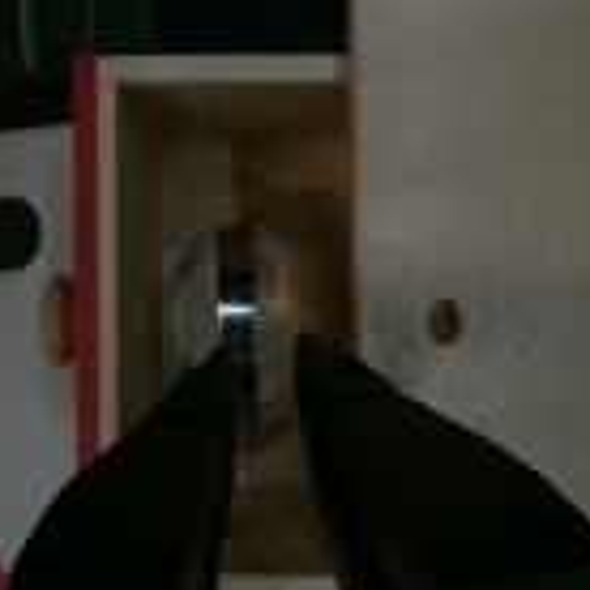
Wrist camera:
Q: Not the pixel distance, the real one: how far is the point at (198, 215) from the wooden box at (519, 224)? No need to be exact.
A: 13 centimeters
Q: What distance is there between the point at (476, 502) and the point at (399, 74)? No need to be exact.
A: 11 centimeters
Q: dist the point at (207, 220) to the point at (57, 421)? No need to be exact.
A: 9 centimeters
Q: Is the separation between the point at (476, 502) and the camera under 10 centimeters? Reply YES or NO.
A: YES
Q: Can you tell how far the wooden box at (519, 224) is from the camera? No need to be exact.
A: 18 centimeters
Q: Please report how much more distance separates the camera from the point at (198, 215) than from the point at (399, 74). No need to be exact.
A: 10 centimeters
